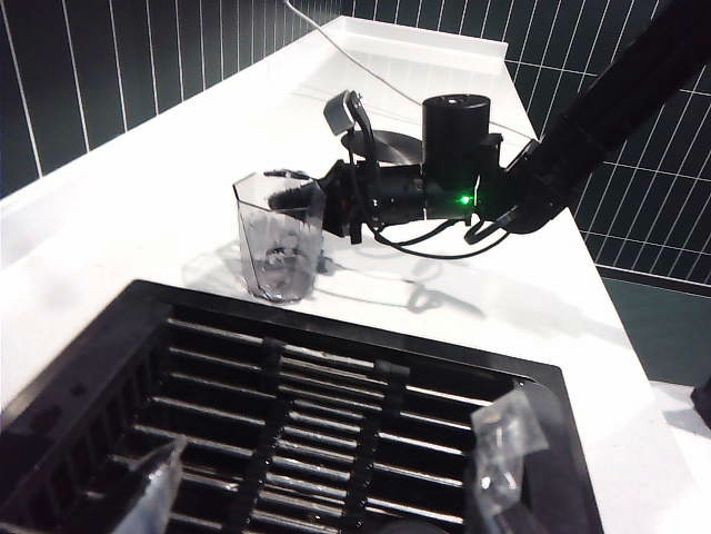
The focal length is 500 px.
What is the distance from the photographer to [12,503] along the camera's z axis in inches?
11.12

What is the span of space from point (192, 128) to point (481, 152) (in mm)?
481

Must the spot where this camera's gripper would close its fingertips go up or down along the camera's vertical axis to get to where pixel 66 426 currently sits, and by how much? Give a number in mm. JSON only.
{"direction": "down", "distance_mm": 64}

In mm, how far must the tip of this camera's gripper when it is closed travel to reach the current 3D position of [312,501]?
322

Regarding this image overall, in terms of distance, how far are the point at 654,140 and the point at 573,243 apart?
56.15 inches

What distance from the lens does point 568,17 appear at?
5.420ft

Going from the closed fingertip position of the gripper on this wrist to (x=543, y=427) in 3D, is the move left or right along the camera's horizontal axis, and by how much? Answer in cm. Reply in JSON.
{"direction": "right", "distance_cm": 14.4}

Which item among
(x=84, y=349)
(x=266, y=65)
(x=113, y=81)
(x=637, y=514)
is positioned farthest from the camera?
(x=266, y=65)

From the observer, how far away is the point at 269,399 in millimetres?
456

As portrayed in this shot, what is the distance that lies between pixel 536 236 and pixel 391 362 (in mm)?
328

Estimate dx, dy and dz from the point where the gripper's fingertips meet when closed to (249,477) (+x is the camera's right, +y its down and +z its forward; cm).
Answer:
(-8.0, 12.4, 29.7)

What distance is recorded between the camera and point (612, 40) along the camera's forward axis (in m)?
1.66

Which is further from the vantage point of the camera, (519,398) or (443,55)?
(443,55)

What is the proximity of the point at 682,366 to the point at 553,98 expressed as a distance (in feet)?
3.29

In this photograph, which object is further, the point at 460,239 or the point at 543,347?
the point at 460,239

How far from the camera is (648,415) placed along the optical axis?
0.42m

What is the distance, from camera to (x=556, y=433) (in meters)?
0.38

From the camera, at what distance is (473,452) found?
0.43 meters

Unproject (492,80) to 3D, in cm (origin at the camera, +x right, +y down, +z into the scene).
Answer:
(36.6, -53.8, 145.2)

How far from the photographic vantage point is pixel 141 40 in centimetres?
61.5

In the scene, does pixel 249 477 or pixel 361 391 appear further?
pixel 361 391

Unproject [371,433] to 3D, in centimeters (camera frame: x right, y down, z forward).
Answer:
(0.6, 14.4, 44.0)

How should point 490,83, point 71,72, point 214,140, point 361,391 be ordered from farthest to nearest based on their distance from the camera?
point 490,83, point 214,140, point 71,72, point 361,391

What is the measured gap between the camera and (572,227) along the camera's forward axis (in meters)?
0.70

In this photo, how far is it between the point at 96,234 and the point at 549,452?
18.78 inches

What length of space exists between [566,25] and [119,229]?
1635mm

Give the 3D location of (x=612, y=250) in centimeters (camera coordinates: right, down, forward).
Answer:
(99.1, -7.0, 202.9)
